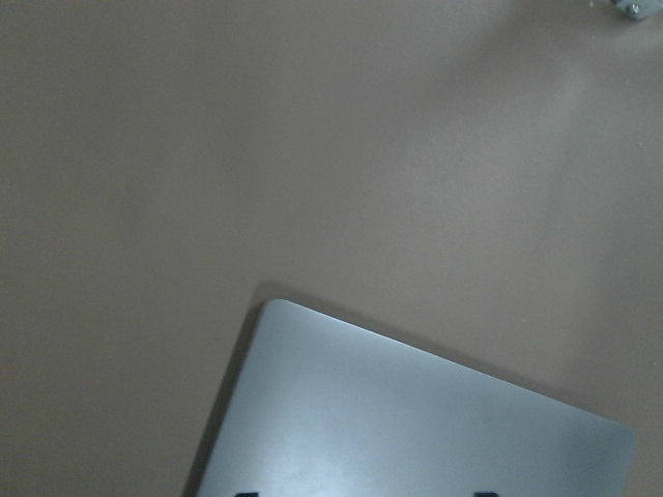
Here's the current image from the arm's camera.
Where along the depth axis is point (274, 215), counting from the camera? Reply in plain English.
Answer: It's 0.300 m away.
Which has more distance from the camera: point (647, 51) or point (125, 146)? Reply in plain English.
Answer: I think point (647, 51).
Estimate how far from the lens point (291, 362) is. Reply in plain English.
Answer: Point (291, 362) sits about 0.294 m away.
